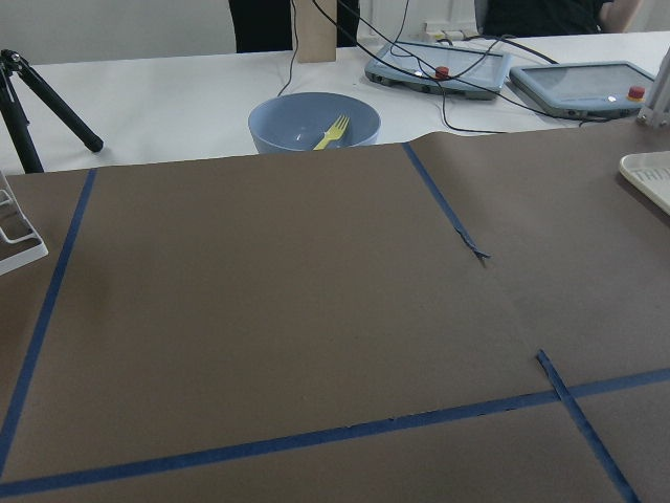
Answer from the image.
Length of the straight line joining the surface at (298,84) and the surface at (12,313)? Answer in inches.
31.1

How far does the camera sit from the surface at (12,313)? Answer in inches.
16.5

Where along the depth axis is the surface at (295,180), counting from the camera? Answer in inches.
23.0

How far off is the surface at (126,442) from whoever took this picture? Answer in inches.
13.1

